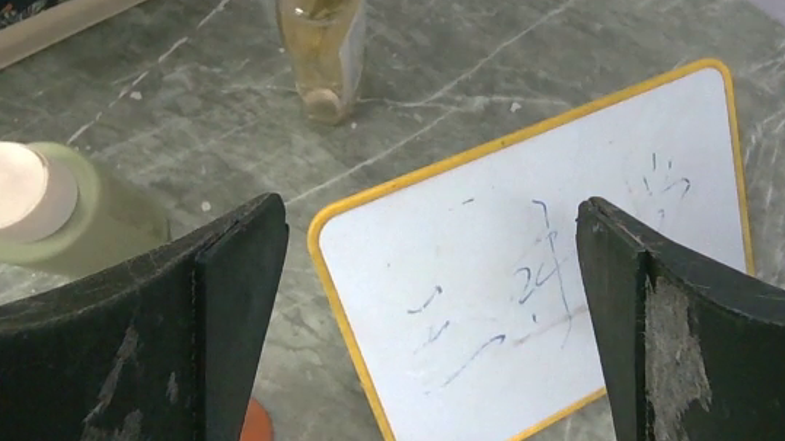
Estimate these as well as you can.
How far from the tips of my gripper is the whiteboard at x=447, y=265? Approximately 0.205 m.
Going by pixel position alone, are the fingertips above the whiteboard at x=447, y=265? Yes.
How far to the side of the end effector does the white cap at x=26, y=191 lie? 0.211 m left.
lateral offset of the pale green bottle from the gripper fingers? 0.206 m left.
